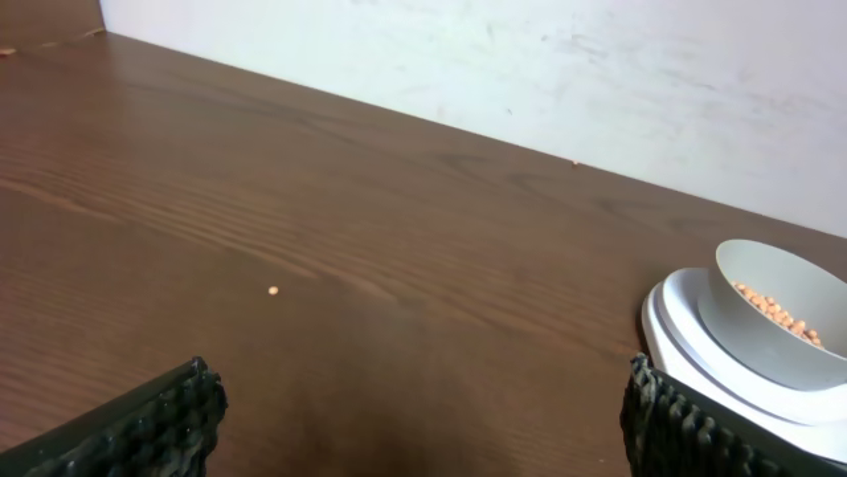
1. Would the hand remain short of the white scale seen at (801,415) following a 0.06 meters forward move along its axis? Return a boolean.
True
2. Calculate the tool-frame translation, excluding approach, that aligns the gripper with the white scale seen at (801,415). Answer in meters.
The gripper should go 0.246 meters right and 0.154 meters down.
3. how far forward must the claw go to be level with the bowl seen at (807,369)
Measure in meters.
Approx. 0.131 meters.
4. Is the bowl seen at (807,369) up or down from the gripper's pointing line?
For pointing at the bowl seen at (807,369), the required vertical shift in the gripper frame is down.
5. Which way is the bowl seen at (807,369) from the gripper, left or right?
Right, no doubt.
